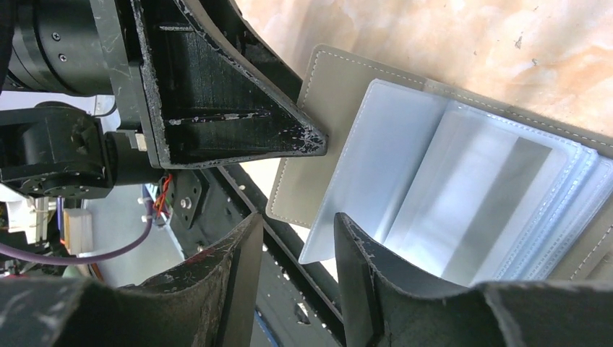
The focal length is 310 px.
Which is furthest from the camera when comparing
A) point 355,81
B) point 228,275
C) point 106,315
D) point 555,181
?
point 355,81

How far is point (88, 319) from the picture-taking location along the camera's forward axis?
0.032 meters

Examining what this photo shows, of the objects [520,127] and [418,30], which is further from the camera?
[418,30]

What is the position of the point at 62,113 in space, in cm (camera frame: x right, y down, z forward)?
(-22.9, -5.8, 28.9)

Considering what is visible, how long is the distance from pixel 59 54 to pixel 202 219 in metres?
0.228

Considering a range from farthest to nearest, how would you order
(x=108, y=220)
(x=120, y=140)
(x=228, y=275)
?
(x=108, y=220) > (x=120, y=140) > (x=228, y=275)

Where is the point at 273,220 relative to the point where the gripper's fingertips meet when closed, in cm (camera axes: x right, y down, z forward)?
(-2.5, 1.9, 12.5)

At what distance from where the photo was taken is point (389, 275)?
0.076 meters

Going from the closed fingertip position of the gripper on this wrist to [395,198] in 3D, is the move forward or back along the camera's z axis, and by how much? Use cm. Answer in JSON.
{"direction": "forward", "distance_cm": 1.8}

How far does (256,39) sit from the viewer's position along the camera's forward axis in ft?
0.618

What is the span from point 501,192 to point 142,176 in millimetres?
350

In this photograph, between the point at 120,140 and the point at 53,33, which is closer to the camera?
the point at 53,33

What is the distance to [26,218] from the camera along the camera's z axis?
1043mm

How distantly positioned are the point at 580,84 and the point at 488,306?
0.472 ft

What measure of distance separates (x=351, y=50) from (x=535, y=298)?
0.635 ft

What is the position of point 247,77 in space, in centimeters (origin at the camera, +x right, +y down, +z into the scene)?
(-2.7, -4.4, 14.0)

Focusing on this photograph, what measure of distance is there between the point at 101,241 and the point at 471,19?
70.7 cm

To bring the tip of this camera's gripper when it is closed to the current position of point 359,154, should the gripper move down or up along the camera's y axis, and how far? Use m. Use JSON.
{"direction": "up", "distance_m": 0.030}

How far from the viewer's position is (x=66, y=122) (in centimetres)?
28.9

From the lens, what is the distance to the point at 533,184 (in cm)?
12.8

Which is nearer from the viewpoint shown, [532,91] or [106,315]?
[106,315]

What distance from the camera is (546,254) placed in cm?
13.2

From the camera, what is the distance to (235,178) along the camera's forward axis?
31.1 centimetres

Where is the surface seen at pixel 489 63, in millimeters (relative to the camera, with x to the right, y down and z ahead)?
(88, -54, 149)

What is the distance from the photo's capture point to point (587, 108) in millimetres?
127

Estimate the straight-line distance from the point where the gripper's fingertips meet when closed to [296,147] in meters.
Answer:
0.037
